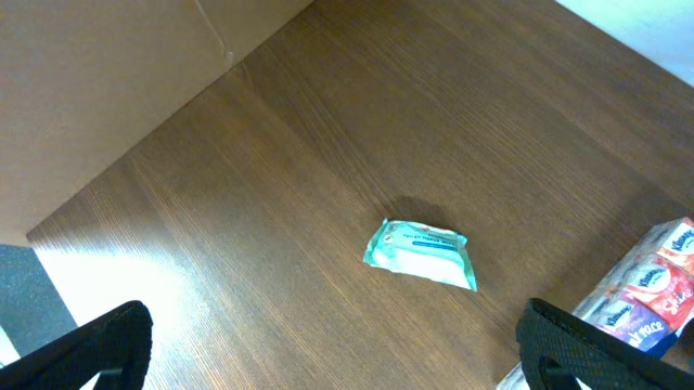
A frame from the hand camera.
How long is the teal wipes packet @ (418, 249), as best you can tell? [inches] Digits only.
4.4
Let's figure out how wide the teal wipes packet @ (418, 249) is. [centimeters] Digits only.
5.7
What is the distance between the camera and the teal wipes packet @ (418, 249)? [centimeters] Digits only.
38.8
